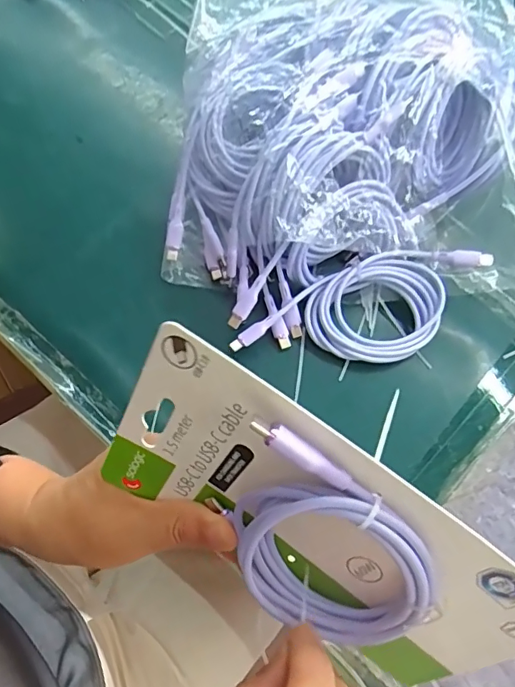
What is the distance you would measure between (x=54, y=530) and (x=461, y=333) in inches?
12.44

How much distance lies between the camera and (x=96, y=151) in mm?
434

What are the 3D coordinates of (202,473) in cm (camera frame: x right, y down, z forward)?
(-2.5, 5.8, 20.7)

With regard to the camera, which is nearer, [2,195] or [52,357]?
[52,357]

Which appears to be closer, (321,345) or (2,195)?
(321,345)

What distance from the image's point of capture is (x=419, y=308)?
38.9 cm

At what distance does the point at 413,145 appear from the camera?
14.63 inches

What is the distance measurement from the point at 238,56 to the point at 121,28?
13.7cm

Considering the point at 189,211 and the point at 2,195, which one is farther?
the point at 2,195

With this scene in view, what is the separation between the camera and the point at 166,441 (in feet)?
0.670

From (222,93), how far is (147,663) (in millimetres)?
461

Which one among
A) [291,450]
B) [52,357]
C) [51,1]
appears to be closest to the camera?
[291,450]

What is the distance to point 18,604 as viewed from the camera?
314 millimetres

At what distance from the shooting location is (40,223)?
0.423 meters

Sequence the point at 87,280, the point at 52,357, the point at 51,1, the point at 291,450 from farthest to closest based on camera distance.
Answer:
1. the point at 51,1
2. the point at 87,280
3. the point at 52,357
4. the point at 291,450

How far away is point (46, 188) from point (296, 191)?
0.214 metres

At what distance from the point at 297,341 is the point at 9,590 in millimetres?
279

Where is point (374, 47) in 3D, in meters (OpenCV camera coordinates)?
(0.074, -0.188, 0.386)

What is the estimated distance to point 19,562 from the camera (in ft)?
1.146

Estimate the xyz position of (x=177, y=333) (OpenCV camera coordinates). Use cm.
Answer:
(-2.8, -0.1, 17.2)

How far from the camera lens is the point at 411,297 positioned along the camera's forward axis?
388mm

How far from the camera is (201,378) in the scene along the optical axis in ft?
0.584

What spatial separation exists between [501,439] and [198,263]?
9.96 inches
